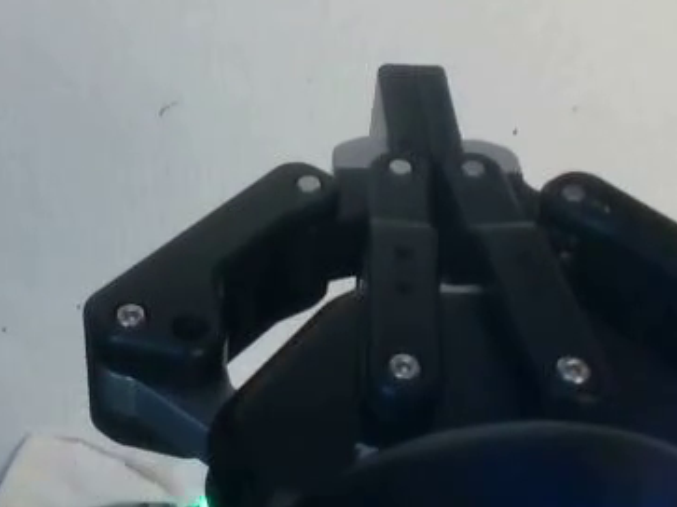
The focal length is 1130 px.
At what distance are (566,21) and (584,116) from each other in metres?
0.062

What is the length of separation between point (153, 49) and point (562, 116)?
0.755 ft

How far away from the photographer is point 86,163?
2.173 feet

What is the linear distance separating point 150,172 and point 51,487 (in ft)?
0.968

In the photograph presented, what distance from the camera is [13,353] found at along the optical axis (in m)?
0.762

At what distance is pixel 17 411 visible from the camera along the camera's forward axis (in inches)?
31.42

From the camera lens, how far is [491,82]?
0.633 m

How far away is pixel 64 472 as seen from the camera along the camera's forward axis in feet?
2.704

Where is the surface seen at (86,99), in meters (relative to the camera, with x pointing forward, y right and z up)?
(0.636, -0.142, 0.087)

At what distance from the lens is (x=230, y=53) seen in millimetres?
618

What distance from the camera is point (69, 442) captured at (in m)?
0.812

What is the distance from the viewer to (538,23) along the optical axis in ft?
2.003

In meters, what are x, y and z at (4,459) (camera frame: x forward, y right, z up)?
(0.827, -0.248, -0.153)

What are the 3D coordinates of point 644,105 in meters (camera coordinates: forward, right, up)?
(0.645, 0.168, 0.082)

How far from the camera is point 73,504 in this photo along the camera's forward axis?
0.841 meters

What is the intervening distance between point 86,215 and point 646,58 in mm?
334
